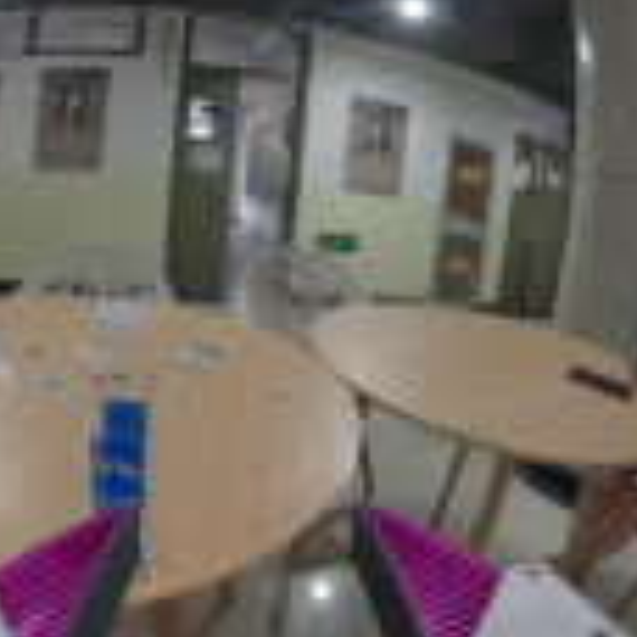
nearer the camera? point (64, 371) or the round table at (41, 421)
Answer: The round table at (41, 421) sits closer.
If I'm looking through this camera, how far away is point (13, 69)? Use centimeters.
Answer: 325.0 centimeters from the camera.
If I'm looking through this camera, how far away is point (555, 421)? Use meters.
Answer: Estimated at 0.737 meters.
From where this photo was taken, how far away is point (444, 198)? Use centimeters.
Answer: Roughly 474.1 centimeters from the viewpoint.
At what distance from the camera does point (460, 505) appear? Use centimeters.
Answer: Depth: 172.9 centimeters.
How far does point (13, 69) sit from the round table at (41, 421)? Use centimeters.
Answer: The distance is about 425.2 centimeters.
